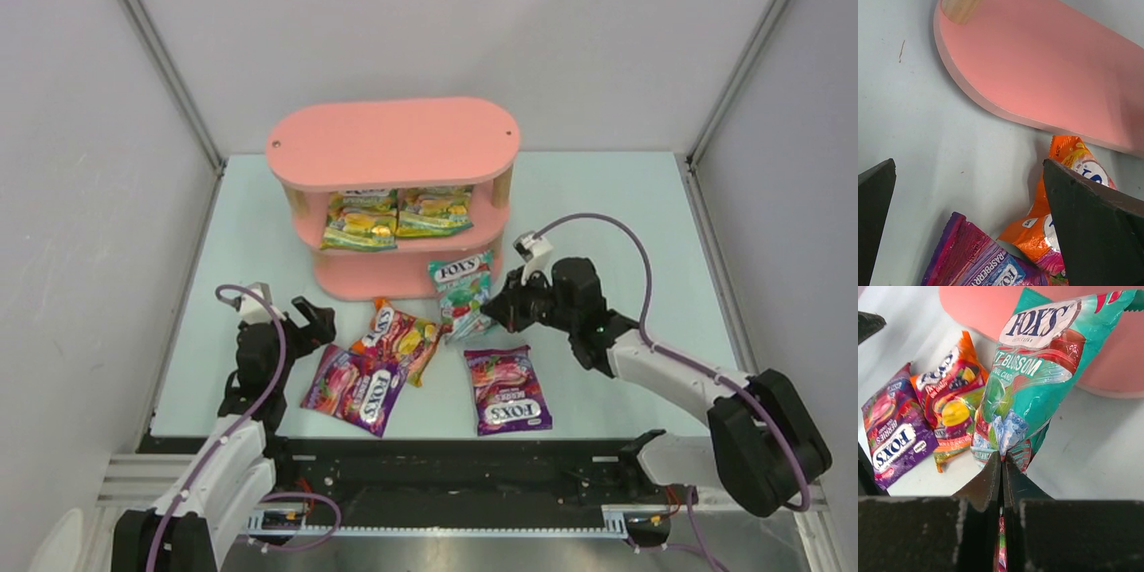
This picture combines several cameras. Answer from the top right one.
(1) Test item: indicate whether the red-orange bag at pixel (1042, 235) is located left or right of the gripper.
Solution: Right.
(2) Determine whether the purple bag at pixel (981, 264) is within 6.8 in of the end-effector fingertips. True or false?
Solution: True.
